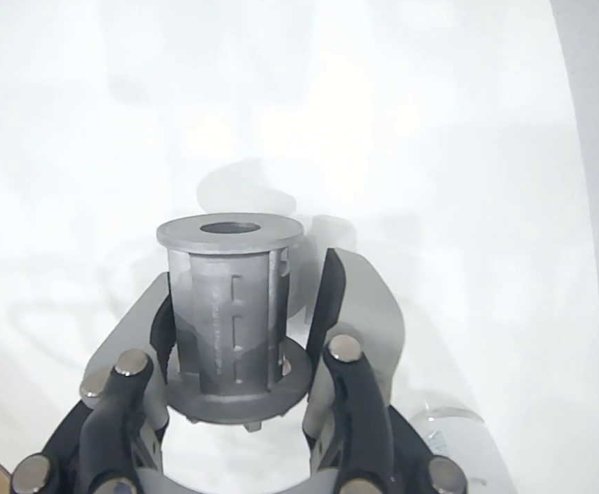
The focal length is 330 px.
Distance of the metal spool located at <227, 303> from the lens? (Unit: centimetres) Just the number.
9.0
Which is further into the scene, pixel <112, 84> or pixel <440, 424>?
pixel <440, 424>
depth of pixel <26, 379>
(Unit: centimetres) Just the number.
16.9
